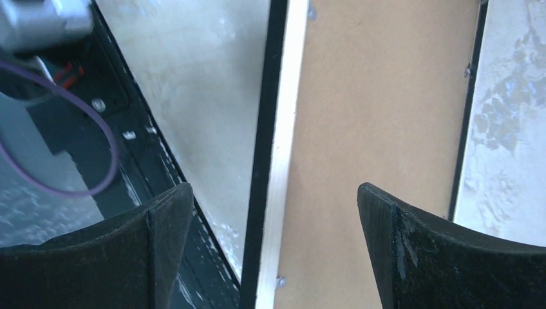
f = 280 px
Question: how far is the backing board seen at column 380, row 96 in front of gripper along the direction its pointing
Answer: About 12.2 cm, forward only.

Question: Tell me whether the backing board seen at column 380, row 96 is left or right of the end effector.
Answer: Hmm, right.

